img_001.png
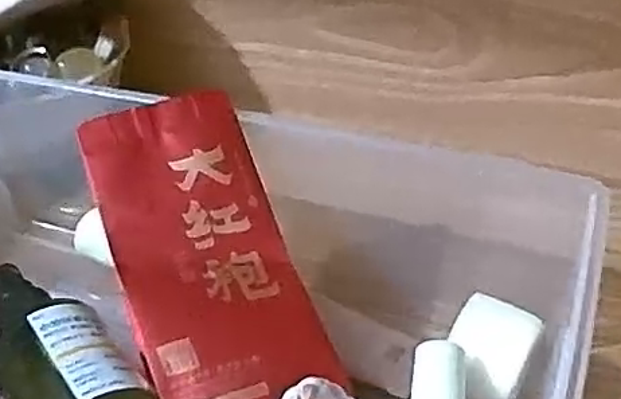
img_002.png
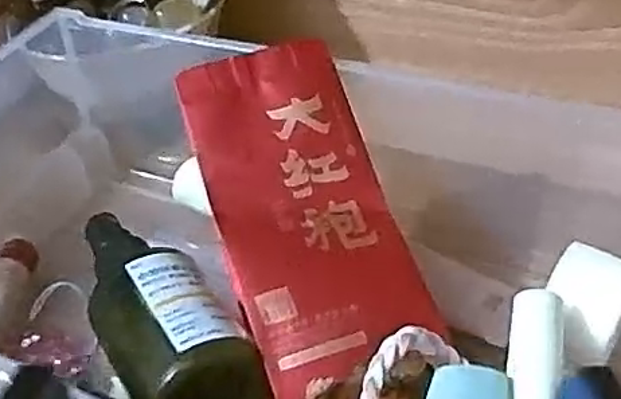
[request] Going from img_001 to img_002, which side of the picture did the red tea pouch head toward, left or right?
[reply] right
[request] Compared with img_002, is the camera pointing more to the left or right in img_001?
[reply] right
